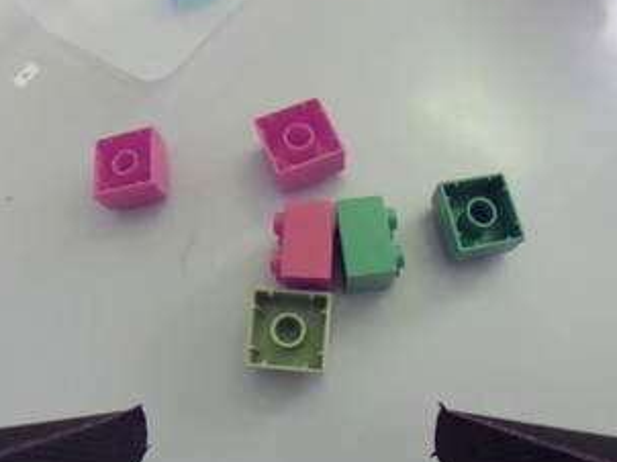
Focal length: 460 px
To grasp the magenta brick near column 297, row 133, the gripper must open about 3.1 centimeters.
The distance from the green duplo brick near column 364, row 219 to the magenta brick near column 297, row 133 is 5.5 centimeters.
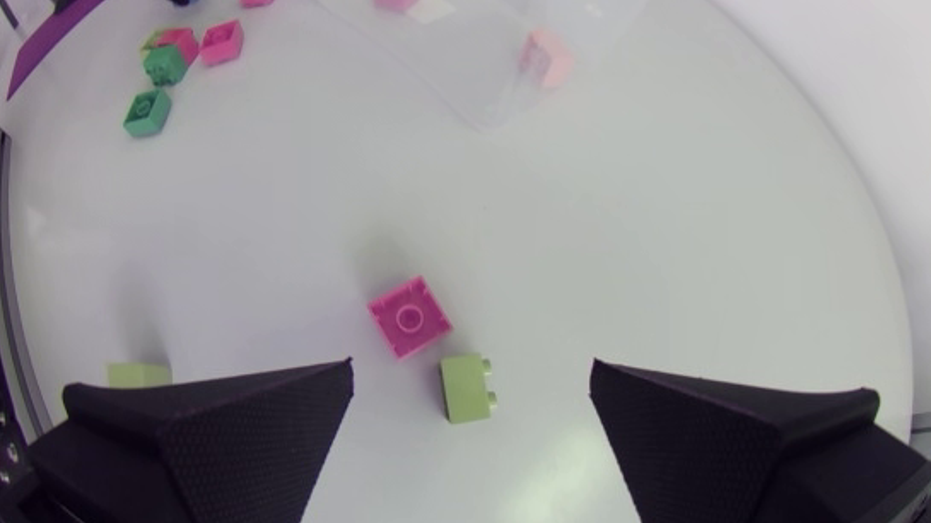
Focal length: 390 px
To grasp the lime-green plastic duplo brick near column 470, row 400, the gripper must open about 1.9 centimeters.
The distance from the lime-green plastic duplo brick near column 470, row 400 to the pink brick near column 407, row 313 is 5.3 centimeters.
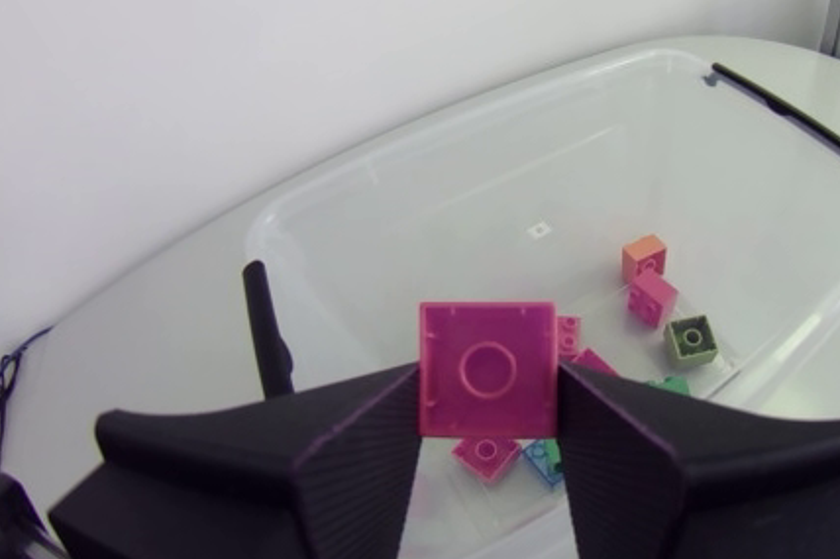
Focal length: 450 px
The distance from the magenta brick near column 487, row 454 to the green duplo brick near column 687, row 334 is 16.1 centimeters.
